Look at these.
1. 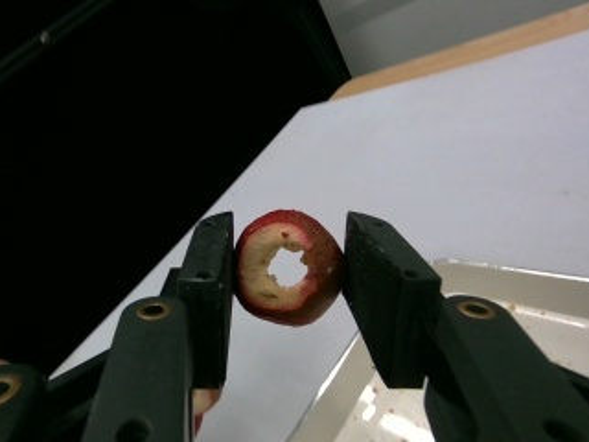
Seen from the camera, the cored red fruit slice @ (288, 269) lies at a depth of 314 mm.
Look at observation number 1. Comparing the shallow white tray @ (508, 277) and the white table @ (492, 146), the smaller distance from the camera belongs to the shallow white tray.
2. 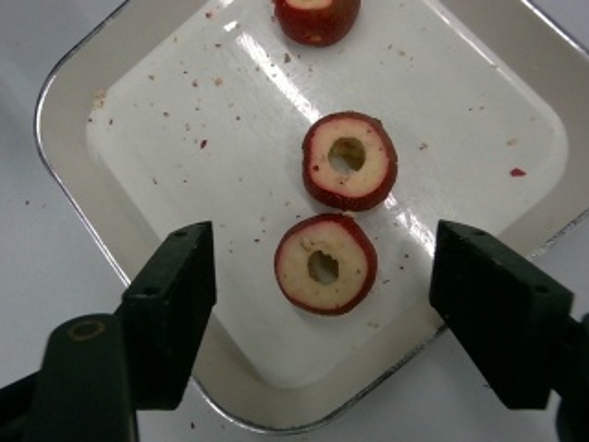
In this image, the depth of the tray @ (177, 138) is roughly 148 mm.
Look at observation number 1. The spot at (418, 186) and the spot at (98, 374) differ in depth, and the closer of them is the spot at (98, 374).
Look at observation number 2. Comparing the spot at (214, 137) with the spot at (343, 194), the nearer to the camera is the spot at (343, 194).
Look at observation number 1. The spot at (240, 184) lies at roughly 526 mm from the camera.
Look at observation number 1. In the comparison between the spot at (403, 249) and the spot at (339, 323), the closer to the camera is the spot at (403, 249).
